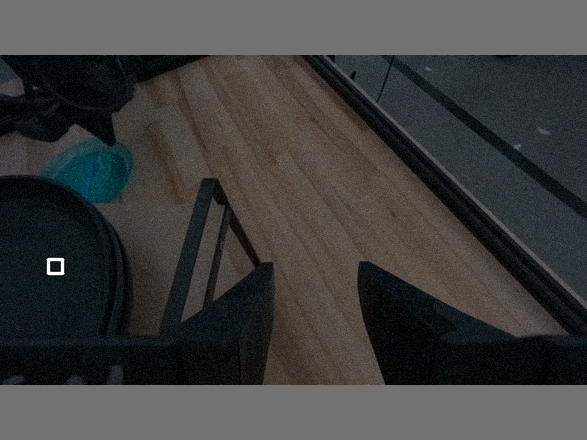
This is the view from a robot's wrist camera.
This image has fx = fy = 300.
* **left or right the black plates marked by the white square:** left
